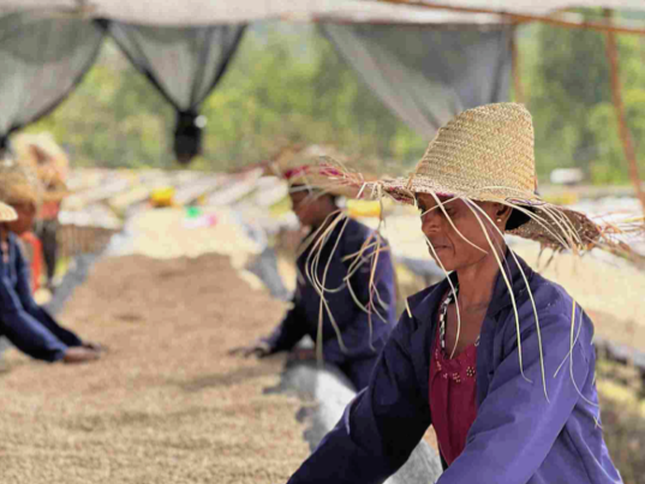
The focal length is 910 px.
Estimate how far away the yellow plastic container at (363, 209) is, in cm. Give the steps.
Edge pixels: (345, 208), (381, 208)
Real size ≈ 22.0 cm
Size in the image = 381 - 345 = 36 px
Depth = focal length × real size / size in the image = 910 × 22.0 / 36 = 556.1 cm
